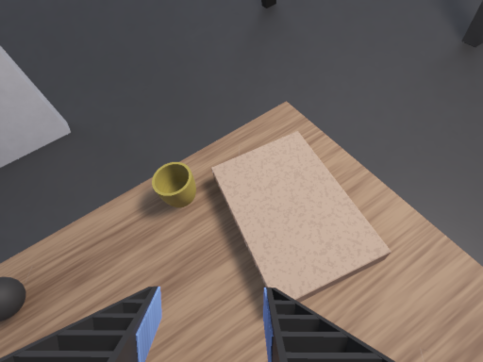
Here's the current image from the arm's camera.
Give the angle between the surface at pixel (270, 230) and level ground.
0 degrees
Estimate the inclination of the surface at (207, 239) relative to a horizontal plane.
0 degrees
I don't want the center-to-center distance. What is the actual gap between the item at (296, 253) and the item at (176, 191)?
2.3 cm
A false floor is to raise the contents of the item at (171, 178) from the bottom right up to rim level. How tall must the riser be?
3.2 cm
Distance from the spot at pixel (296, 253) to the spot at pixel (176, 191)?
14.1 cm
